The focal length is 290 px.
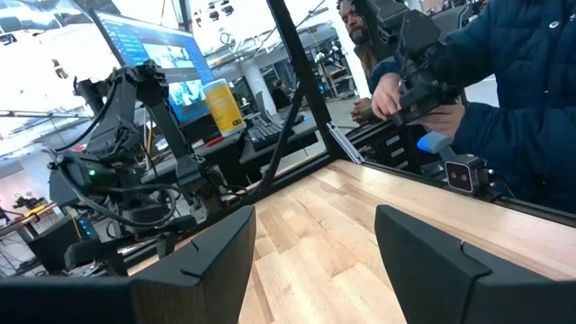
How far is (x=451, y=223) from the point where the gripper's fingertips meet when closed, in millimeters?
343

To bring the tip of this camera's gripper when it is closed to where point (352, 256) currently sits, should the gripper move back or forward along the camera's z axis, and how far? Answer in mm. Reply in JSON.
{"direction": "forward", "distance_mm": 294}

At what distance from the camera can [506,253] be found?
303 mm

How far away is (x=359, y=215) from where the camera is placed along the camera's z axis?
1.626 ft

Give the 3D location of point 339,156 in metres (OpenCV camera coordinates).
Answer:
(0.138, -0.025, 0.819)

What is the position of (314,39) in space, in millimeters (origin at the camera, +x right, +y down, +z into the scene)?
(341, -1784, 4114)

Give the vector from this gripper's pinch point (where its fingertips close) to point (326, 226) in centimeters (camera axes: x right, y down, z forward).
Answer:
(5.2, 8.8, 40.0)

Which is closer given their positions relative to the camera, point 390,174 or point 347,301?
point 347,301

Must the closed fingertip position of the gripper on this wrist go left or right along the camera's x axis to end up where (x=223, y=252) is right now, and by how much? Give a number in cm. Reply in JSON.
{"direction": "left", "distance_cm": 2.6}

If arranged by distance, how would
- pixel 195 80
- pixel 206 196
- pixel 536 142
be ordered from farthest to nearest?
pixel 195 80, pixel 206 196, pixel 536 142

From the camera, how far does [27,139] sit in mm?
3745

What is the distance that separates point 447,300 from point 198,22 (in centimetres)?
469.7

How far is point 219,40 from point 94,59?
64.16 inches

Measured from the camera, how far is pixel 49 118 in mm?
3792

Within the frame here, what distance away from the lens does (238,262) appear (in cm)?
8.2

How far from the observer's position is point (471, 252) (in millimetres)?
68

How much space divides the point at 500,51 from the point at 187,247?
576 mm

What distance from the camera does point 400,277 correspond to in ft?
0.28

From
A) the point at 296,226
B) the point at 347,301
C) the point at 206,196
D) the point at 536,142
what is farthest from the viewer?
the point at 206,196

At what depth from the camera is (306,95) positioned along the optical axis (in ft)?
2.56

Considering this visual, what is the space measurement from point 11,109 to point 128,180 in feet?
15.04

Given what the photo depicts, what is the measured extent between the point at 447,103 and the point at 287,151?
0.70m

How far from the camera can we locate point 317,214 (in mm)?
565

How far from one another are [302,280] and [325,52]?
4.17 m

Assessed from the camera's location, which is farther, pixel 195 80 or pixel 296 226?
pixel 195 80

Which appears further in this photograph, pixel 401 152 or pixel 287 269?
pixel 401 152

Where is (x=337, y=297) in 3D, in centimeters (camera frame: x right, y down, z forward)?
(5.6, 15.7, 34.4)
